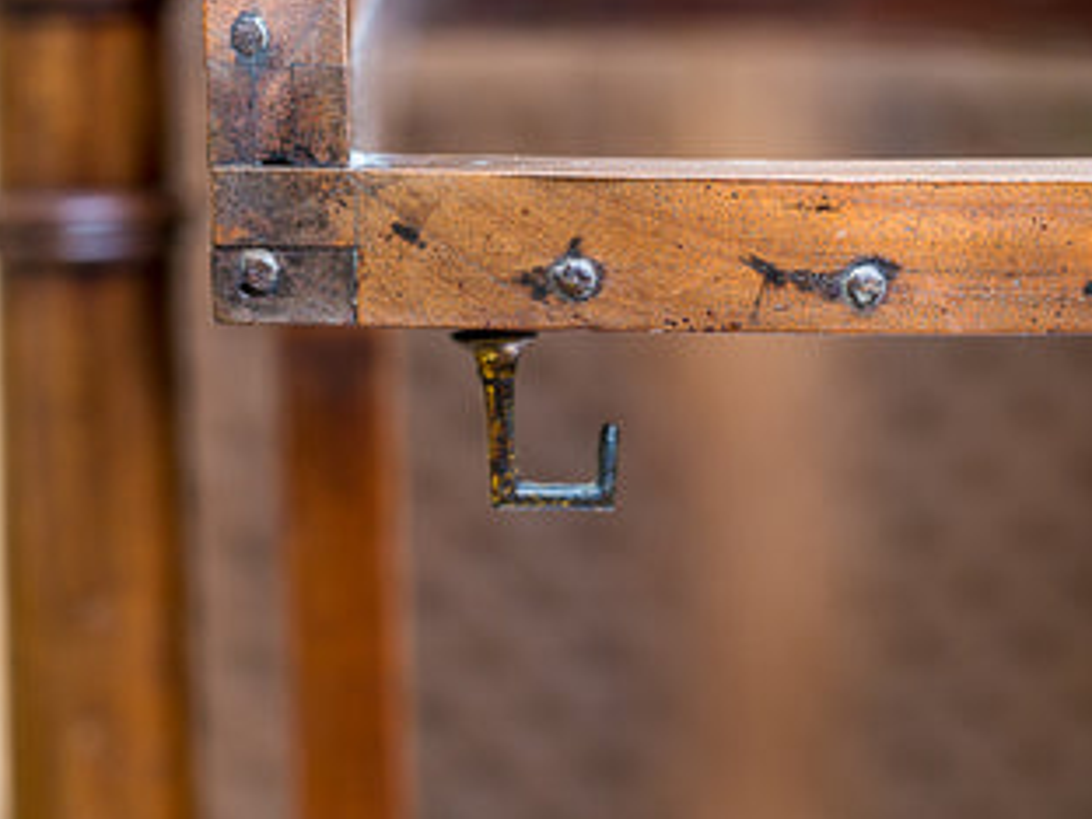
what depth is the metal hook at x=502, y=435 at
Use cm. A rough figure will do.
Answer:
The metal hook at x=502, y=435 sits about 68cm away.
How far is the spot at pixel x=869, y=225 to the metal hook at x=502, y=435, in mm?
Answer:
~86mm
